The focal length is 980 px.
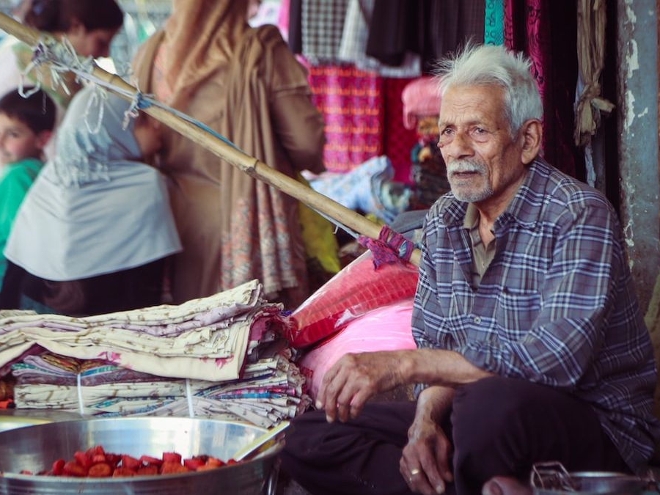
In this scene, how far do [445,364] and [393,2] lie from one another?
448 cm

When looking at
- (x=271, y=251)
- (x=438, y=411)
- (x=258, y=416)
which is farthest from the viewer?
(x=271, y=251)

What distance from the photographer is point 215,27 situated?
4.88 m

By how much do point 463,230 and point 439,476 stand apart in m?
0.66

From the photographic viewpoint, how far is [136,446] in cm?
241

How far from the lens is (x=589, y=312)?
218 centimetres

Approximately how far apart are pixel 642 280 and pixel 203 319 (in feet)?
4.75

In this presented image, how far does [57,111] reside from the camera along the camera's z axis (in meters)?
5.15

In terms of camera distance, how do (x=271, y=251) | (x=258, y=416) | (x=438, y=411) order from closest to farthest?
(x=438, y=411), (x=258, y=416), (x=271, y=251)

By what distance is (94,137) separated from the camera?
465 centimetres

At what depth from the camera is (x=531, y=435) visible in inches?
83.5

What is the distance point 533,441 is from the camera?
2.12 m

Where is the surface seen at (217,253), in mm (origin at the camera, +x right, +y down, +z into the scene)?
(-567, 30, 4935)

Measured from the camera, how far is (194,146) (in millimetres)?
4902

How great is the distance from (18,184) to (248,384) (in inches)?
99.7

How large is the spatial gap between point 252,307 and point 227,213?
1.87m

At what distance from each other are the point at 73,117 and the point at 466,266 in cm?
274

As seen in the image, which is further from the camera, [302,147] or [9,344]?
[302,147]

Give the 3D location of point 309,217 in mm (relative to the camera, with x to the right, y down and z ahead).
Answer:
(-107, -155, 5027)

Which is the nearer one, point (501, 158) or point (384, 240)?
point (501, 158)

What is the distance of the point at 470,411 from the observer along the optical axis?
214 cm

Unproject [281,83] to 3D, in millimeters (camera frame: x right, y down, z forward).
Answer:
(-242, -816, 4854)

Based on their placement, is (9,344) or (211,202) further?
(211,202)
